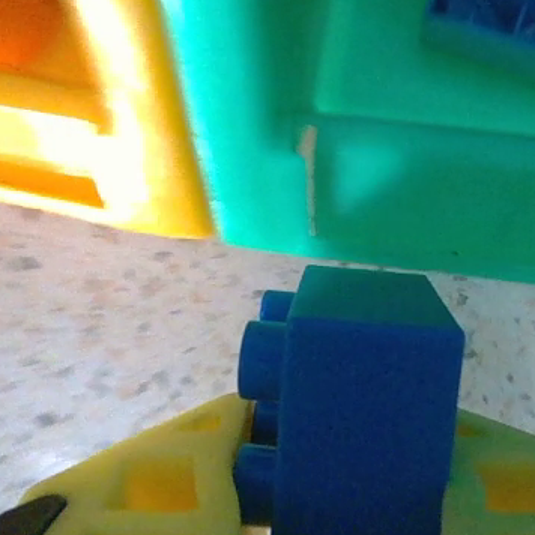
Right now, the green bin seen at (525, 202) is 5 cm from the gripper tips.
